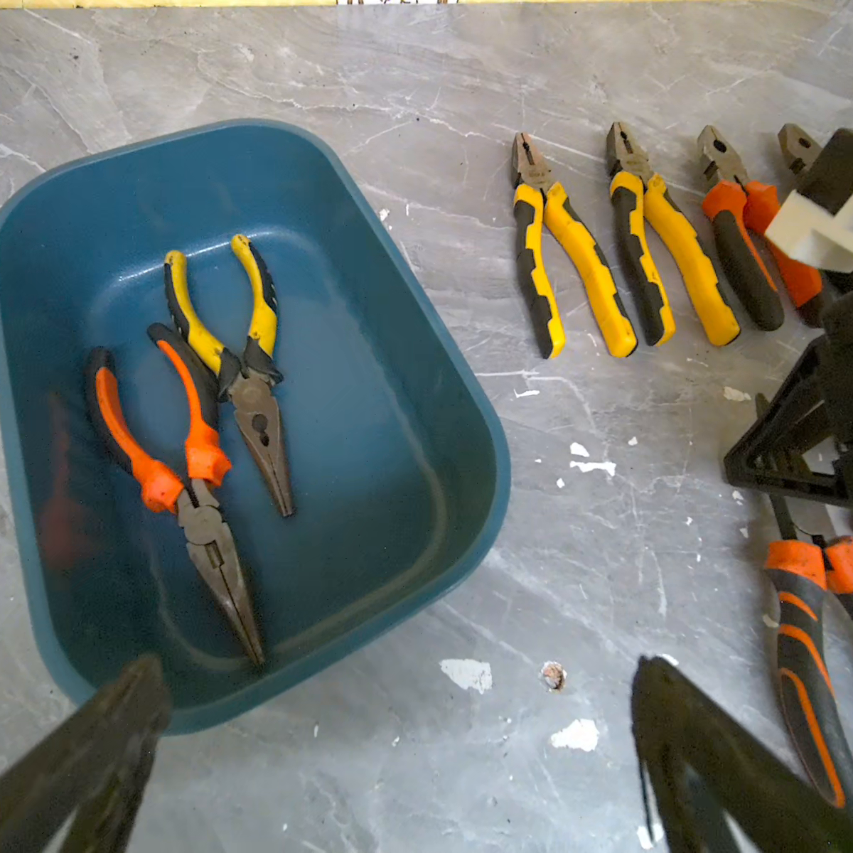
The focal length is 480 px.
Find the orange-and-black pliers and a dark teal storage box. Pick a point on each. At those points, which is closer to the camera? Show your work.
Orange-and-black pliers: at (178, 495), depth: about 21.2 cm
Dark teal storage box: at (400, 472), depth: about 23.5 cm
Compare the depths: 21.2 < 23.5
Closer: orange-and-black pliers
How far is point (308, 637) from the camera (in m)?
0.20
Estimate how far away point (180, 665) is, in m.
0.20
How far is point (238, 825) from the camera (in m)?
0.18
